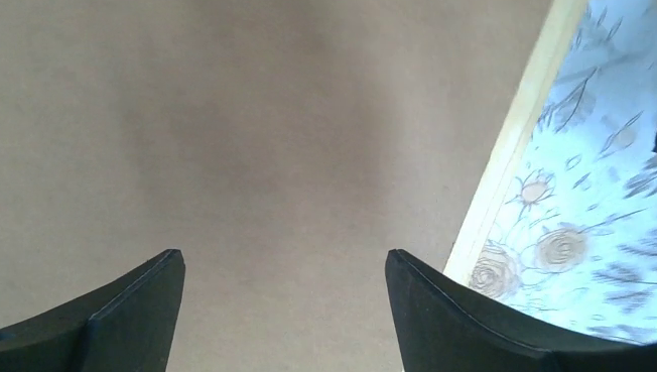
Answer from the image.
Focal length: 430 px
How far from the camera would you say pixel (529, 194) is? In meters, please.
About 0.236 m.
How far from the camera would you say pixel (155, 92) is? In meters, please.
About 0.212 m.
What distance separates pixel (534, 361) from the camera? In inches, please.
About 2.5 in.
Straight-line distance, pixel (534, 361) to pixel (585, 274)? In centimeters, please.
About 21.7 cm.
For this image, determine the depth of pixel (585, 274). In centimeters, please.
About 24.7 cm.
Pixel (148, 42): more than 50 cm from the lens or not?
No.
